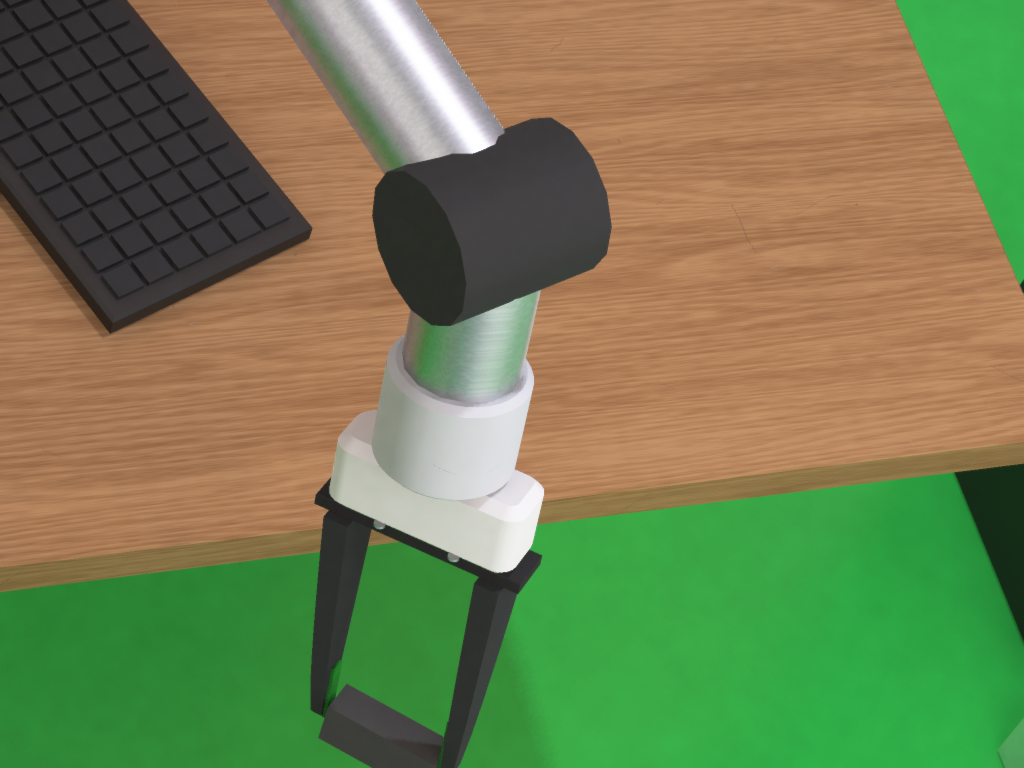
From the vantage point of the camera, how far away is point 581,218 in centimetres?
114.9

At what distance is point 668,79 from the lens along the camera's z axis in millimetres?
1788

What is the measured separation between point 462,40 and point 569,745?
2.867 feet

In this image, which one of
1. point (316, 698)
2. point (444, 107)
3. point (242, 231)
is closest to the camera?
point (444, 107)

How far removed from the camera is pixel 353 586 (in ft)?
4.27

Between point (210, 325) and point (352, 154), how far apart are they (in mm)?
148

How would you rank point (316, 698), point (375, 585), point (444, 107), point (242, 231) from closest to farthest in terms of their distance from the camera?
point (444, 107), point (316, 698), point (242, 231), point (375, 585)

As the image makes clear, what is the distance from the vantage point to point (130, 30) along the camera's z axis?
5.534 feet

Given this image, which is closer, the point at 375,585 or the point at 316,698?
the point at 316,698

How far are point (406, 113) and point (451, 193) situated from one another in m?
0.04

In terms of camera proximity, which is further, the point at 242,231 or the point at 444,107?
the point at 242,231

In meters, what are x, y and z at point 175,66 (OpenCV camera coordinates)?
(-0.185, -0.174, 1.684)

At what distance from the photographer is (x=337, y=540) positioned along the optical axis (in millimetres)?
1264

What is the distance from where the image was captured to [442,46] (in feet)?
3.83

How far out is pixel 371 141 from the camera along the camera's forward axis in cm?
116.3

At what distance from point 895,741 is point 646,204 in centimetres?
95.6

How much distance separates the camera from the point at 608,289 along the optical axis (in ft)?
5.54

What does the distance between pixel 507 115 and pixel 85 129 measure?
248 mm

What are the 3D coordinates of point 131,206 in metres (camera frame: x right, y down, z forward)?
(-0.201, -0.094, 1.620)

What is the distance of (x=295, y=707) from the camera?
8.013ft

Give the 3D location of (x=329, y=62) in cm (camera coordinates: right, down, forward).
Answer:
(-6.9, -12.2, 116.5)

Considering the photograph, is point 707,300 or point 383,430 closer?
point 383,430

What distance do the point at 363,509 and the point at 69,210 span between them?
1.392 ft
